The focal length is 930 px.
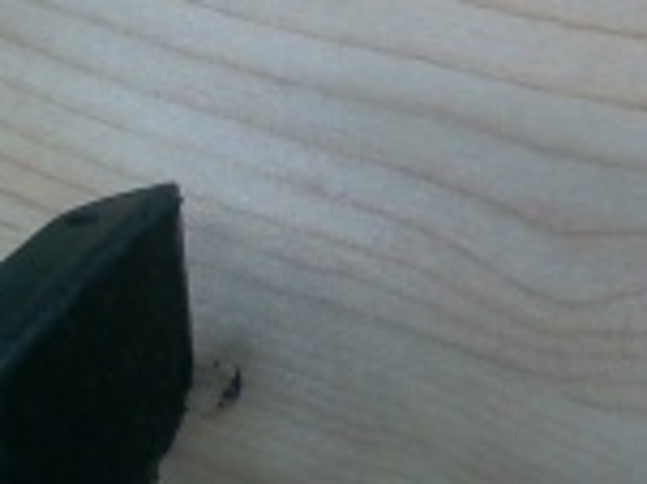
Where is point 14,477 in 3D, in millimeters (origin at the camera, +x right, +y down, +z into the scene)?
(-20, 15, 65)

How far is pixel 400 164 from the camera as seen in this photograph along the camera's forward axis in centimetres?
11.4

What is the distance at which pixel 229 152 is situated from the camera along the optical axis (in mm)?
118

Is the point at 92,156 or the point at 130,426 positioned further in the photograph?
the point at 92,156

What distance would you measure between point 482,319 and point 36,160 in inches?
2.32

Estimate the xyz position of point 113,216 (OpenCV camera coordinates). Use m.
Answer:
(-0.018, -0.002, 0.084)

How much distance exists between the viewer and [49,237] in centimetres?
8.1

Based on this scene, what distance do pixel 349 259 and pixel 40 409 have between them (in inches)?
1.89

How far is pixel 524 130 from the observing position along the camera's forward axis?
113 mm

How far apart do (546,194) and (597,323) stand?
17 millimetres

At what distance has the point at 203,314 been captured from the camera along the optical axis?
109mm

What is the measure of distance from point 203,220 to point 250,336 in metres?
0.02

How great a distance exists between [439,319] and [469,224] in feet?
0.04

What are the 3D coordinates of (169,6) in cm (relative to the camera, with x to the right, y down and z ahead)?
(-2.0, -3.2, 12.9)

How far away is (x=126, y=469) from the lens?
0.08 meters

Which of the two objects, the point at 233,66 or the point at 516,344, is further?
the point at 233,66

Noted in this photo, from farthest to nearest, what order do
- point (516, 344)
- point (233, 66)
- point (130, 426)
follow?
point (233, 66)
point (516, 344)
point (130, 426)

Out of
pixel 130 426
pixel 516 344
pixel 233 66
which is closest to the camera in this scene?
pixel 130 426

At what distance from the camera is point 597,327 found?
3.97 inches

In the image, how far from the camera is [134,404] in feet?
0.27

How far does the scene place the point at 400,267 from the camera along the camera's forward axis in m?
0.11

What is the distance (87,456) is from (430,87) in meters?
0.06

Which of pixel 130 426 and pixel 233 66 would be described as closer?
pixel 130 426
